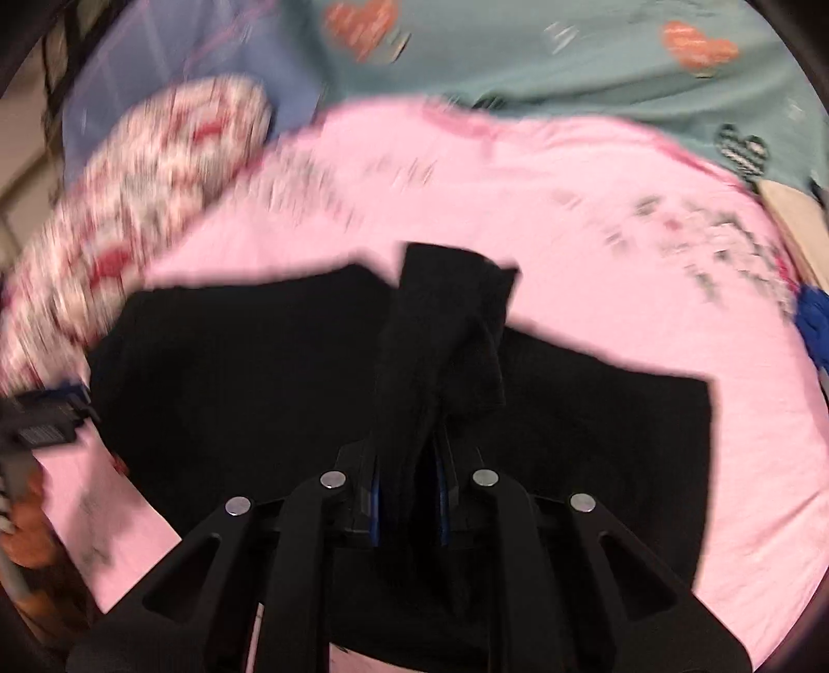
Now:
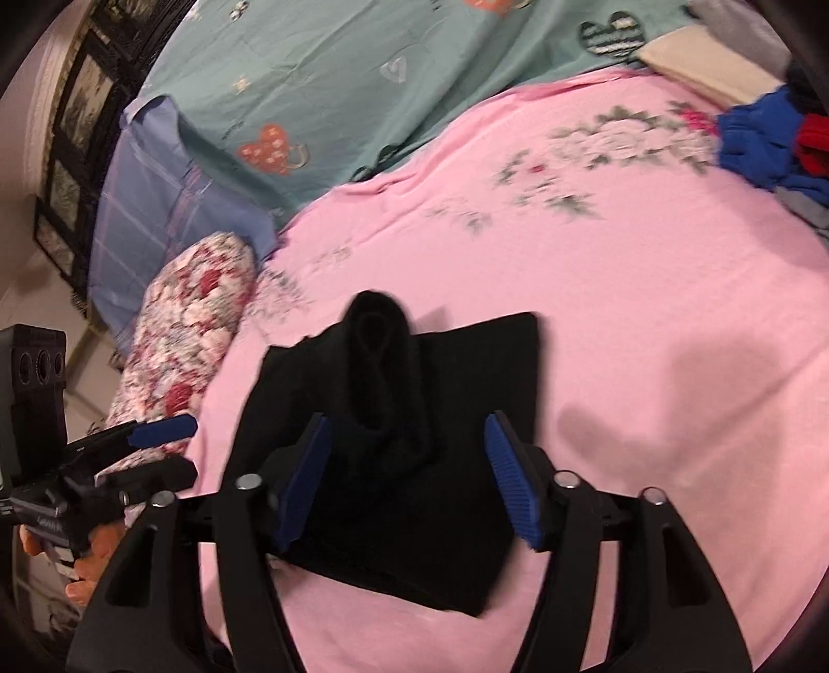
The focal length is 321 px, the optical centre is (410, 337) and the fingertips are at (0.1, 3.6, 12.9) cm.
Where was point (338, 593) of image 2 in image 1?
out of view
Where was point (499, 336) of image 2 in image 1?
[679, 398]
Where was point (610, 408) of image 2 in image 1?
[731, 499]
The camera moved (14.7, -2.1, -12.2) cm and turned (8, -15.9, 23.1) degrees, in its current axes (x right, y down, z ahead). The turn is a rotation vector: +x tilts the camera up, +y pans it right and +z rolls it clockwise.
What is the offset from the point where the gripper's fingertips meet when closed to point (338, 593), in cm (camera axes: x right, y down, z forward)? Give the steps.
In image 1: out of view, so can't triangulate
Depth: about 16.4 cm
Right of the camera: about -5.0 cm
Down from the camera: about 17.7 cm
From the fingertips = (right, down, depth) - fingertips = (-5.0, 17.7, 16.4) - (0.1, 3.6, 12.9) = (-5.1, 14.1, 3.5) cm
Between the fingers? no
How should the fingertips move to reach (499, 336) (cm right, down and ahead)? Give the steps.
In image 1: (679, 398)
Lens distortion: too large to triangulate
Depth: about 20.4 cm
Right of the camera = (x - centre x) * depth / focal length = (499 - 410) * 20.4 / 321 = 5.7 cm
Down from the camera = (y - centre y) * depth / focal length = (336 - 337) * 20.4 / 321 = -0.1 cm
From the fingertips = (right, down, depth) - fingertips = (5.7, -0.1, 20.4) - (0.1, 3.6, 12.9) = (5.6, -3.7, 7.5) cm
Between the fingers? no
